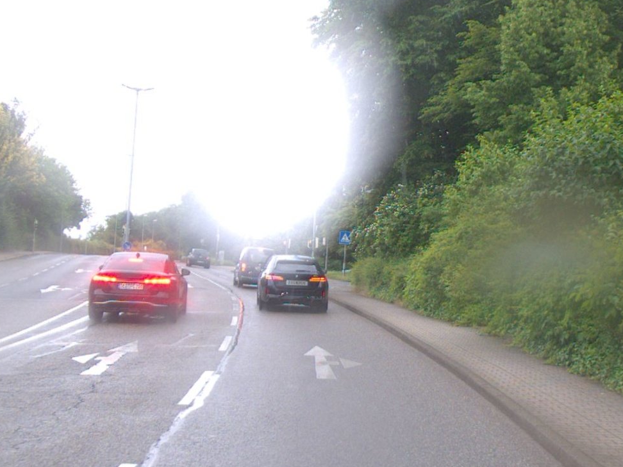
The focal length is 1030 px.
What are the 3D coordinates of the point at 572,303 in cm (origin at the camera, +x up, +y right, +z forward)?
(-95, 366, 1429)

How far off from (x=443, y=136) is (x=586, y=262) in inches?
1177

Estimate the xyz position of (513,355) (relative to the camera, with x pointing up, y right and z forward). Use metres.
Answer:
(-1.75, 3.01, 15.27)

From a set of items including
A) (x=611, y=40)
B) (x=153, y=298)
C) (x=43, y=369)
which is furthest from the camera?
(x=611, y=40)

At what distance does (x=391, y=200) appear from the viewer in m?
40.1

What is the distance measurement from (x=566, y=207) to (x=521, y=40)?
17.3 meters

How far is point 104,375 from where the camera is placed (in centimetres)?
1305

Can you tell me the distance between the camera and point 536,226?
17.8 m

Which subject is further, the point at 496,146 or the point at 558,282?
the point at 496,146

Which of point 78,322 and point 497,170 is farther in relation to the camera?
point 497,170

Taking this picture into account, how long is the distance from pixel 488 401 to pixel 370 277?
32174 mm

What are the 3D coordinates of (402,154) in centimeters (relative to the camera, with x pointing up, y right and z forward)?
(330, 398, 4524)

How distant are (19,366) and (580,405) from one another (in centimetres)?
744

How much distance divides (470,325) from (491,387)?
10.7 m

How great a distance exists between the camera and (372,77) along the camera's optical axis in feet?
131

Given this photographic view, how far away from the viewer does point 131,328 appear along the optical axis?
20.7 m

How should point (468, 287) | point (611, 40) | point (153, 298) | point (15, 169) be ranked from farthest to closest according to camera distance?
point (15, 169) > point (611, 40) > point (468, 287) > point (153, 298)

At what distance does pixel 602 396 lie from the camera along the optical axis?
1075cm

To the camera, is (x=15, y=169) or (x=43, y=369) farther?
(x=15, y=169)

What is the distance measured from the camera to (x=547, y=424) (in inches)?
349

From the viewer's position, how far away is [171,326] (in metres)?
21.4

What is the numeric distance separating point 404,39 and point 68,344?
81.1ft

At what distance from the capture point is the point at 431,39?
3919cm
